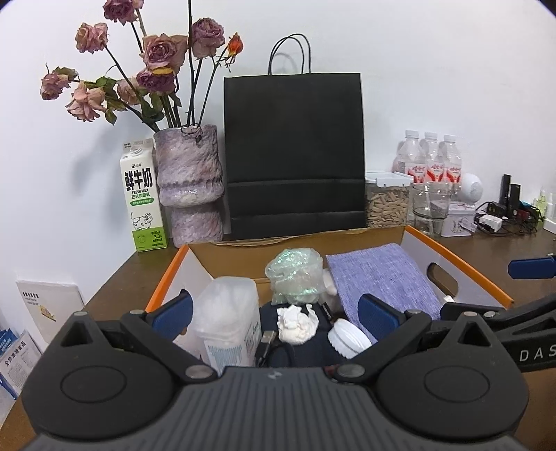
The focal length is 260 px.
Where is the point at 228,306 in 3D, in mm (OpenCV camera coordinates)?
(-36, 57, 191)

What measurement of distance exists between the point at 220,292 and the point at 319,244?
191mm

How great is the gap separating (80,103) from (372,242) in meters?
0.510

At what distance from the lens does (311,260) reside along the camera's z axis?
0.259 metres

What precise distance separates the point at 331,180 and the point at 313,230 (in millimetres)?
100

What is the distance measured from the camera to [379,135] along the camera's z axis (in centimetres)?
54.2

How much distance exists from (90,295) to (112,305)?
509mm

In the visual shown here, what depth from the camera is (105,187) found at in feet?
1.835

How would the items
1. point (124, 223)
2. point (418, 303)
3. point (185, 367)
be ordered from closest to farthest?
point (185, 367) < point (418, 303) < point (124, 223)

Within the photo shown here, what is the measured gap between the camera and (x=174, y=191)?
17.49 inches

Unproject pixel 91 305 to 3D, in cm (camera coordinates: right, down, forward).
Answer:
(-28.7, 11.4, 31.8)

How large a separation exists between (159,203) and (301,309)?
39.6 cm

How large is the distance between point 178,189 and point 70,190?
41.9cm

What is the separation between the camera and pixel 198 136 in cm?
41.6

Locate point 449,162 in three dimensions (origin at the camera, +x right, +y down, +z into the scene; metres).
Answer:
(0.431, -0.173, 0.521)

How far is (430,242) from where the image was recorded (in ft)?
0.989

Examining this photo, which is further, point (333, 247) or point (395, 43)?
point (395, 43)

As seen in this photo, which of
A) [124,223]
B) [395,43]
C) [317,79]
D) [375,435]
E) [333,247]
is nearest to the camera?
[375,435]

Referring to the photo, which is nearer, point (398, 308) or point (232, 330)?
point (232, 330)

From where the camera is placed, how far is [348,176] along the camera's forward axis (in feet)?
1.498

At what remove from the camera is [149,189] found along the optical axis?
18.74 inches

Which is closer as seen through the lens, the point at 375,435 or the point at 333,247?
the point at 375,435

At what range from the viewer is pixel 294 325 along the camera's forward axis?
208 mm
